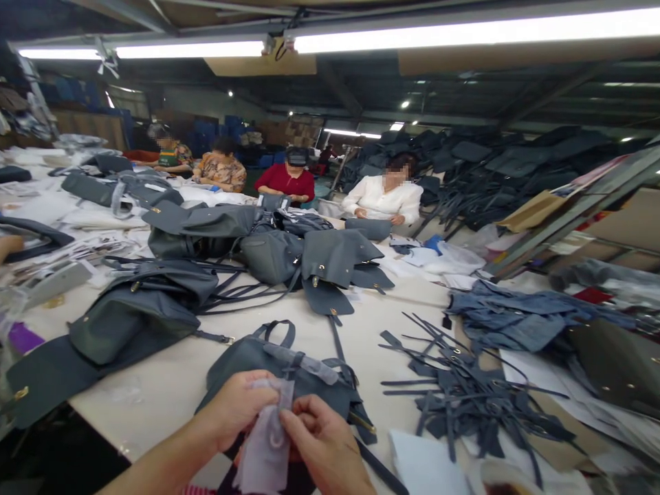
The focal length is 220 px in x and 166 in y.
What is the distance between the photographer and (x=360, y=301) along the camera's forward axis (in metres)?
0.895

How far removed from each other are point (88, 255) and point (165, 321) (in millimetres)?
580

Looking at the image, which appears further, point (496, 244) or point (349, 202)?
point (349, 202)

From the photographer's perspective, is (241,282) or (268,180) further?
(268,180)

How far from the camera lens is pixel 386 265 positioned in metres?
1.209

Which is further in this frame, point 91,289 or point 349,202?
point 349,202

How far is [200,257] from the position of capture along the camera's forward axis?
81.9 centimetres

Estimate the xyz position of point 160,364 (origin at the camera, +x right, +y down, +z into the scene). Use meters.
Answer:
(-0.405, 0.383, 0.437)

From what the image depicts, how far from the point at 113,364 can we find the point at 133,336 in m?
0.078

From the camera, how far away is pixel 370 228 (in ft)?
4.505

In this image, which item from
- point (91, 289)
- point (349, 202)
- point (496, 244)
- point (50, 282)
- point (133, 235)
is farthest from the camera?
point (349, 202)

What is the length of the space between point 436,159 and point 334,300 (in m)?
2.090

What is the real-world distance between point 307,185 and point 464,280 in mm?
1416

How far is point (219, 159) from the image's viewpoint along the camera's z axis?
1.489 m

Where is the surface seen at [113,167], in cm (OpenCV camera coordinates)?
(-147.2, -75.0, 112.8)

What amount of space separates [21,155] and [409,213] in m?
3.267

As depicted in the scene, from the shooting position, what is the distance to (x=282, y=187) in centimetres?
185.3

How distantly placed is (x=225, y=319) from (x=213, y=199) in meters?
0.991

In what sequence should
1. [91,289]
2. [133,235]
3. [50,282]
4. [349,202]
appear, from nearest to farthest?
1. [50,282]
2. [91,289]
3. [133,235]
4. [349,202]

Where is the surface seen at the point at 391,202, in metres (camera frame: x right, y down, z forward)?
(0.418, -0.440, 1.783)

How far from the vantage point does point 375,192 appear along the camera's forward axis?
5.860ft

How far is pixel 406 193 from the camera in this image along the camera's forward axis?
1738 millimetres

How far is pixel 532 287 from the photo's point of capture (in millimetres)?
1561
